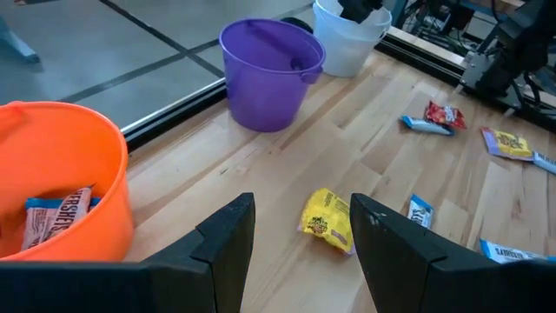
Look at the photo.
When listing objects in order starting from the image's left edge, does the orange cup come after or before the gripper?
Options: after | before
before
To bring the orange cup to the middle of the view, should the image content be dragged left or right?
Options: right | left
right
